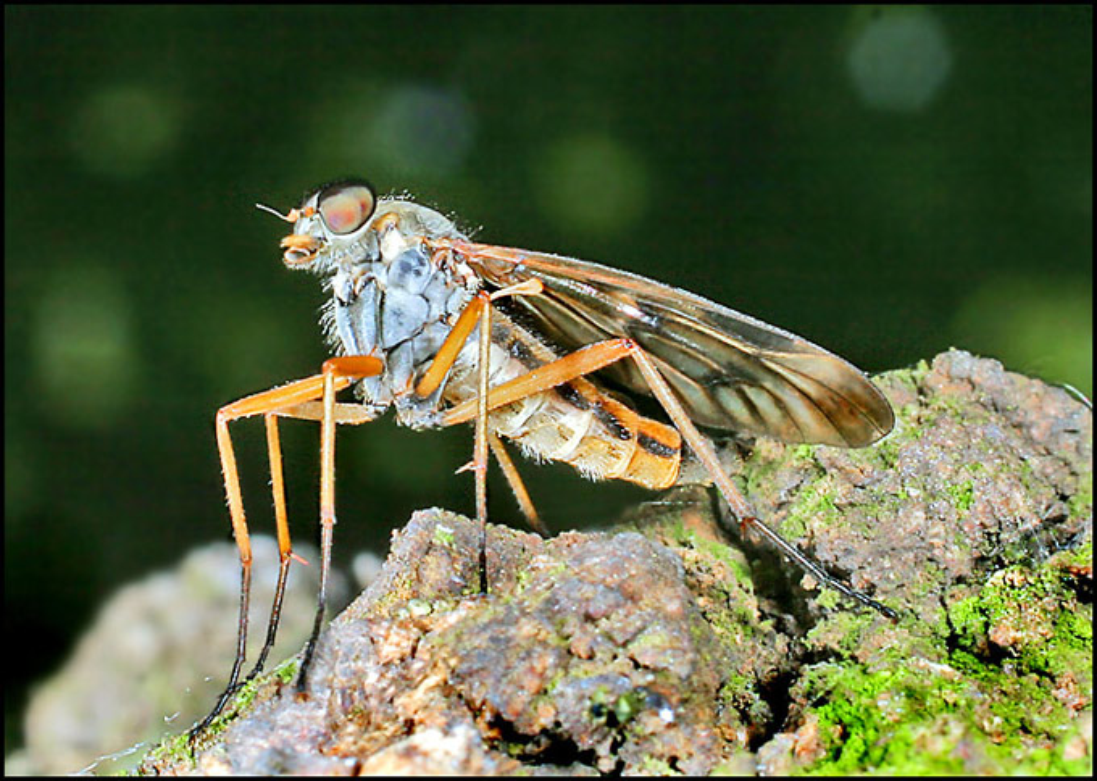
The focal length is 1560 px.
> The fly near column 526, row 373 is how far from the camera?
It's about 3.9 centimeters away.
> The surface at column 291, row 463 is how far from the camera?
It's about 3.8 centimeters away.
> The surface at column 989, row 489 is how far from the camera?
It's about 3.3 centimeters away.
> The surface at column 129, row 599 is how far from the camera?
It's about 4.6 centimeters away.
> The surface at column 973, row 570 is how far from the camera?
It's about 3.1 centimeters away.
